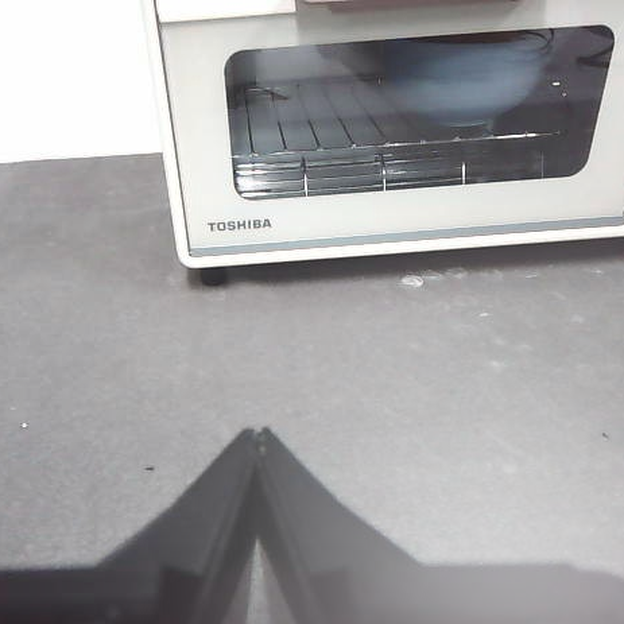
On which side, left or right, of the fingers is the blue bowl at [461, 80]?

right

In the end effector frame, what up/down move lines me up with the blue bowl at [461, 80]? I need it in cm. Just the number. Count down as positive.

-7.9

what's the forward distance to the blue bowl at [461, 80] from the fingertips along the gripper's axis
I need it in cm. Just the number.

28.1

